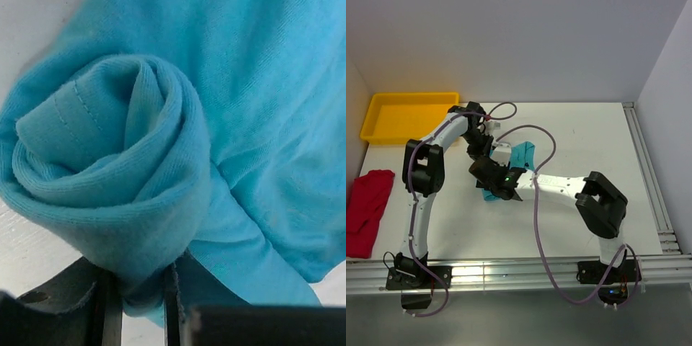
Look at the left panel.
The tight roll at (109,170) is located 2.3 inches from the end effector's fingertips.
